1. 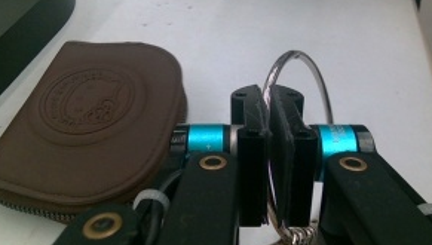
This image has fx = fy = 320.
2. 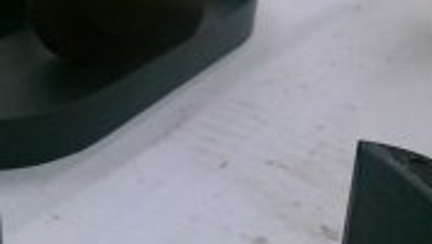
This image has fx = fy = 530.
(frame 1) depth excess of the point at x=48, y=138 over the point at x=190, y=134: 7.0cm
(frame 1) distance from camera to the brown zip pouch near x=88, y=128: 16.4cm
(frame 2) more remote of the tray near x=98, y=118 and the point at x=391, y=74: the point at x=391, y=74
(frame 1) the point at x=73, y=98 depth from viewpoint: 17.6cm
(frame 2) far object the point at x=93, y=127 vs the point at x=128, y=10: the point at x=128, y=10
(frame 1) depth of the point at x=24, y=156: 15.5cm
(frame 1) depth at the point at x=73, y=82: 18.4cm
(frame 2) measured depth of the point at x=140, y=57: 34.7cm
